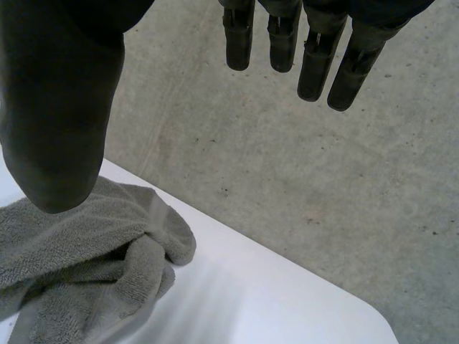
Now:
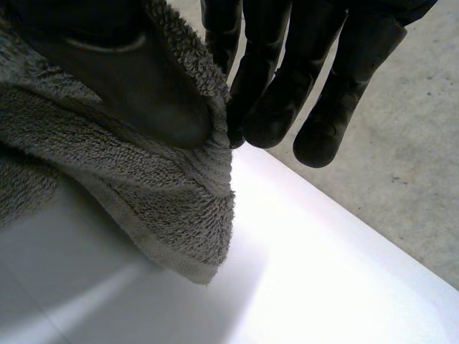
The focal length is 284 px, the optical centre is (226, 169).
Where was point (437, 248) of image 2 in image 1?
[351, 273]
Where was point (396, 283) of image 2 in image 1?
[318, 320]
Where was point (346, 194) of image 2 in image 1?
[272, 238]
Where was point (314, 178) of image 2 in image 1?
[243, 228]
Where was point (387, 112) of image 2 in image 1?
[293, 166]
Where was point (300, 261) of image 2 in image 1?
[230, 334]
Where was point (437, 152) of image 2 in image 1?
[337, 194]
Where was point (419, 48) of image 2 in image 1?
[308, 112]
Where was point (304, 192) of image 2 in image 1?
[234, 247]
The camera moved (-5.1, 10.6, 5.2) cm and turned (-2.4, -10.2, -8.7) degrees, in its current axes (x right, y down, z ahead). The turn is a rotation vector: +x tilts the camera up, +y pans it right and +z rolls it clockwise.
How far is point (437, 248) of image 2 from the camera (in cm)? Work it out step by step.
In image 1: (351, 273)
Lens distortion: small
With the camera's turn undone = (351, 273) rotated by (2.4, 10.2, 8.7) degrees = (396, 292)
Shift in y = 292 - 248 = 44 px
Pixels from centre = 292 - 169 = 123 px
Depth = (focal length × move down - pixels from centre × move ahead) / shift = (284 × 10.6 - 123 × 5.2) / 44 = (3010.4 - 639.6) / 44 = 2370.8 / 44 = 53.9 cm
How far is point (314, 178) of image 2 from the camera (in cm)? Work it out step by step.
In image 1: (243, 228)
Lens distortion: small
With the camera's turn undone = (243, 228) rotated by (2.4, 10.2, 8.7) degrees = (286, 223)
Shift in y = 223 - 178 = 45 px
Pixels from centre = 223 - 169 = 54 px
Depth = (focal length × move down - pixels from centre × move ahead) / shift = (284 × 10.6 - 54 × 5.2) / 45 = (3010.4 - 280.8) / 45 = 2729.6 / 45 = 60.7 cm
